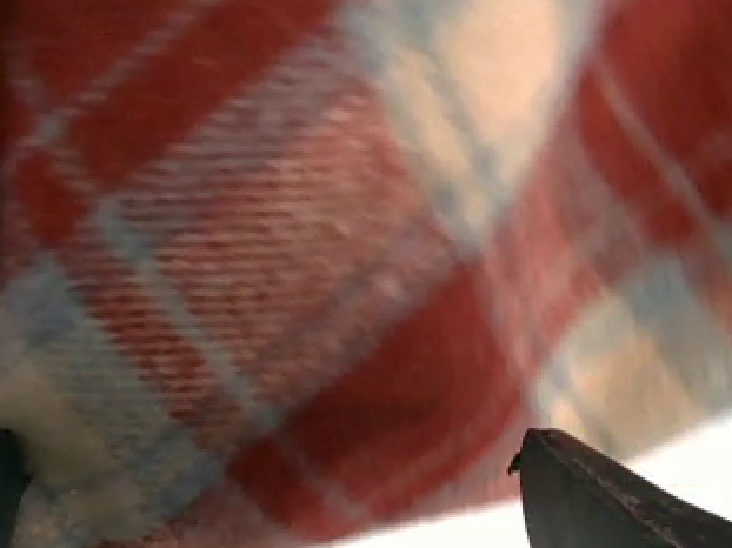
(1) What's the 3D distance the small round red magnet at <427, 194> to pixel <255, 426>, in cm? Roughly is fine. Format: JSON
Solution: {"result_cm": null}
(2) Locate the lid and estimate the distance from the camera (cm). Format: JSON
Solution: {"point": null, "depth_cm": null}
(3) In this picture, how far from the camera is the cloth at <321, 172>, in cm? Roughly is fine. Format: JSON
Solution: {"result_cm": 12}
